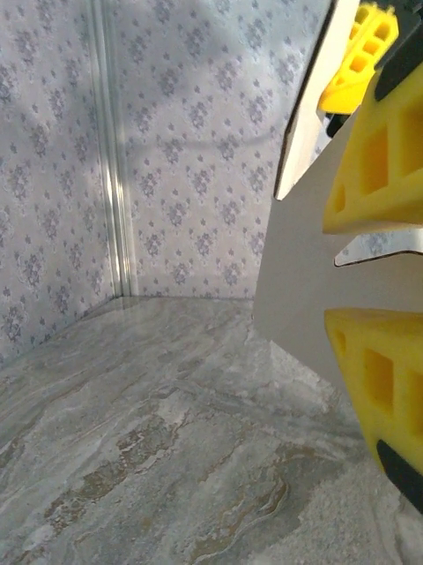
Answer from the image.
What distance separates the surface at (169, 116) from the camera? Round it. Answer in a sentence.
I'd estimate 69 cm.
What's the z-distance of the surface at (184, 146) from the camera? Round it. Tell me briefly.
Roughly 70 cm.
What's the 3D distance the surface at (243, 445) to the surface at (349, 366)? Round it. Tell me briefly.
approx 24 cm
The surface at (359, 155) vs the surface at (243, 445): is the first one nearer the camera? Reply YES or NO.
YES.
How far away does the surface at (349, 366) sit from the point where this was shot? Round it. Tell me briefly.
Approximately 7 cm.
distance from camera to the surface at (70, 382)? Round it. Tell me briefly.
39 cm.
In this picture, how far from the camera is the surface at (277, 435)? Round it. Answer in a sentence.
That's 29 cm.
